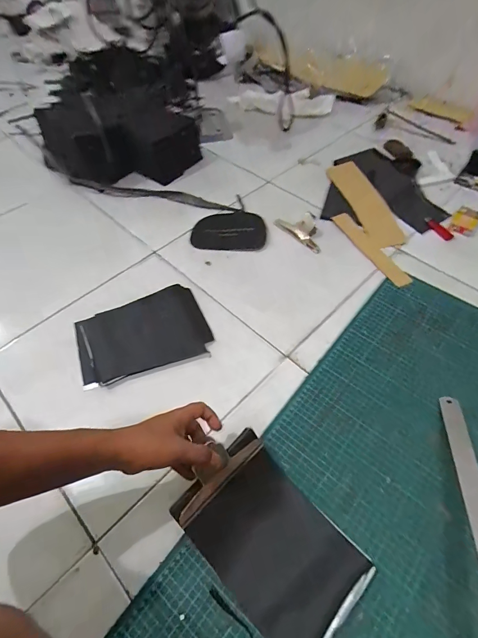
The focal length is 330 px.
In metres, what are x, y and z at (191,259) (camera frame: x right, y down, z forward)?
(-0.109, -0.138, 0.767)

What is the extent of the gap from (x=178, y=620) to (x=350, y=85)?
1.730 metres

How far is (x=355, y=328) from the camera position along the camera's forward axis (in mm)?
642

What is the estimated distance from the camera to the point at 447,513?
458 mm

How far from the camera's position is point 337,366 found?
1.965ft

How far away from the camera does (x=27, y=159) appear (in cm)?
104.4

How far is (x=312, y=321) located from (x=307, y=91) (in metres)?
1.013

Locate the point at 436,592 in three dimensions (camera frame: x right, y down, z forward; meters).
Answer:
(0.242, 0.337, 0.410)

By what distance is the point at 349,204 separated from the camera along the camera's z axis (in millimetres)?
855

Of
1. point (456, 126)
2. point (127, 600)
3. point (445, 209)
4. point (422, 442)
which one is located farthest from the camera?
point (456, 126)

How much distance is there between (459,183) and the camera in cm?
92.9

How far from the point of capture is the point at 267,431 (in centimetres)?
53.0

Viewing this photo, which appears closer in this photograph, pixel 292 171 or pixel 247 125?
pixel 292 171

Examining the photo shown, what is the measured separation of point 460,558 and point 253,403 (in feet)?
1.098

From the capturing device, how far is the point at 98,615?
404mm

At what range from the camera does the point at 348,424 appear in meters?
0.538

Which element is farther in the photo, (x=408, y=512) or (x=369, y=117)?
(x=369, y=117)

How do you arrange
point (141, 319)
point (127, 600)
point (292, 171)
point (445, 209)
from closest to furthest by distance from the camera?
point (127, 600)
point (141, 319)
point (445, 209)
point (292, 171)

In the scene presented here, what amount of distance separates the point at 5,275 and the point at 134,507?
1634 mm

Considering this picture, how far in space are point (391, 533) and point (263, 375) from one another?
0.937ft

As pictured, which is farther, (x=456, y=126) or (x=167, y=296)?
(x=456, y=126)

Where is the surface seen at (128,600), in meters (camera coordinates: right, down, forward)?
(-0.137, 0.349, 0.414)

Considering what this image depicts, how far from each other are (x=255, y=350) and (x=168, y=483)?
10.28 inches
